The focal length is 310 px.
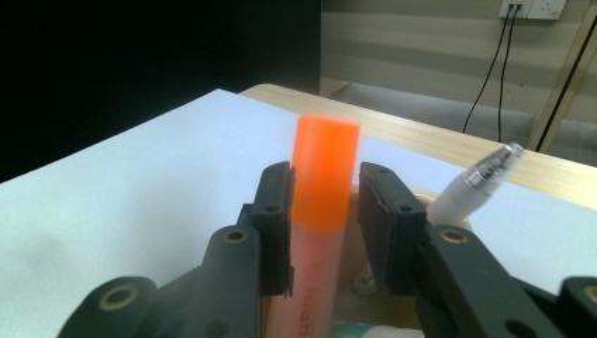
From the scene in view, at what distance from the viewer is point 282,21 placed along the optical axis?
107.0 cm

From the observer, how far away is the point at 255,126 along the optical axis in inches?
16.13

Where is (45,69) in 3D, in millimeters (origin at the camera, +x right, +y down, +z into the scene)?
(-511, -200, 616)

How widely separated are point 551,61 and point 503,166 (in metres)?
1.329

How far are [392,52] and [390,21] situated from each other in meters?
0.130

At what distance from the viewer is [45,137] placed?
2.137ft

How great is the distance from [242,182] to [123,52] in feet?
1.974

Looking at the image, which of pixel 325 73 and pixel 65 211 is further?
pixel 325 73

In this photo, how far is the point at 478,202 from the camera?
9.2cm

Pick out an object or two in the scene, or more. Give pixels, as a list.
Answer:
- orange-capped highlighter pen (324, 176)

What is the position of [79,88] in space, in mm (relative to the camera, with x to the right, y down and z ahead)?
(-481, -177, 668)

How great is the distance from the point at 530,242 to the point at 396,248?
216mm

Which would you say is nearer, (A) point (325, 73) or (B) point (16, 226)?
(B) point (16, 226)

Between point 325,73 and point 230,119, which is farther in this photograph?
point 325,73

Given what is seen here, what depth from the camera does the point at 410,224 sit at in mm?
67

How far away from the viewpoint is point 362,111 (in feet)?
1.498

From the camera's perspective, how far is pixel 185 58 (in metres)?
0.829

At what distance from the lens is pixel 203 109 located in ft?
1.552
